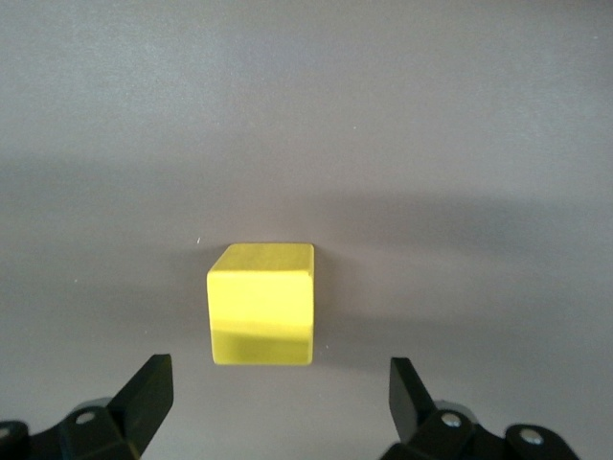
Q1. does the yellow block seen at x=261, y=282 fall within 9 cm of gripper tips
True or false?
A1. True

